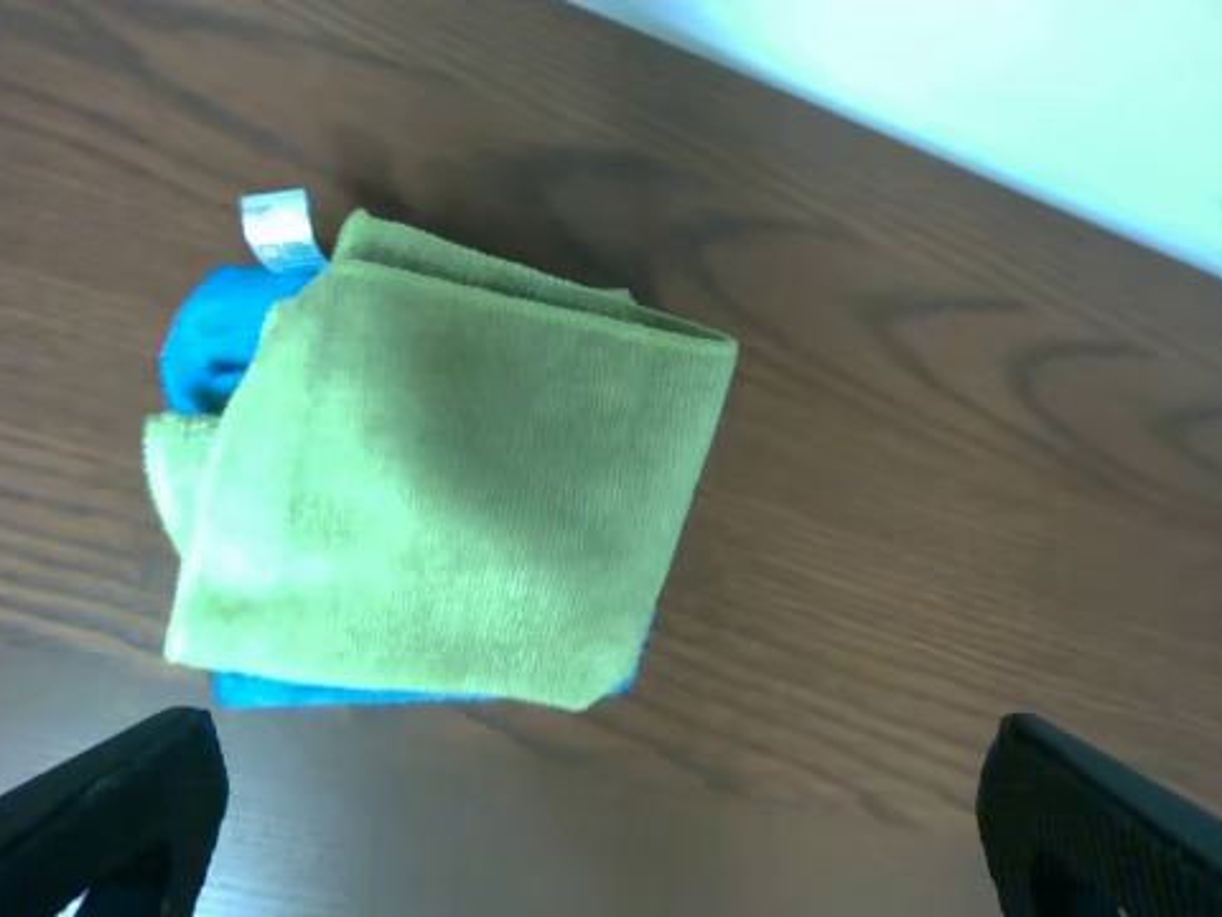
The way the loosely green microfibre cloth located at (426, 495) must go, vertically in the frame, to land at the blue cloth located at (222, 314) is up.
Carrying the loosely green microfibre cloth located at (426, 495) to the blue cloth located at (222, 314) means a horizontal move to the left in the frame.
